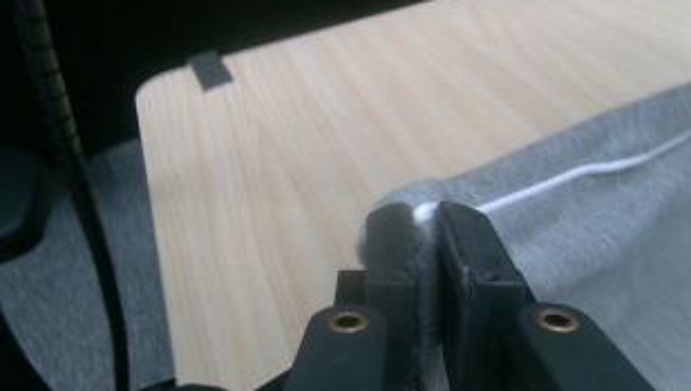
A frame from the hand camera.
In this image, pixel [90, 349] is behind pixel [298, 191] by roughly 618 mm.
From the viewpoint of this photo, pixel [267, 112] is 298 mm away.
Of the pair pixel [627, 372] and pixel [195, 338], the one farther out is pixel [195, 338].
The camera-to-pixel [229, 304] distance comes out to 210 mm.
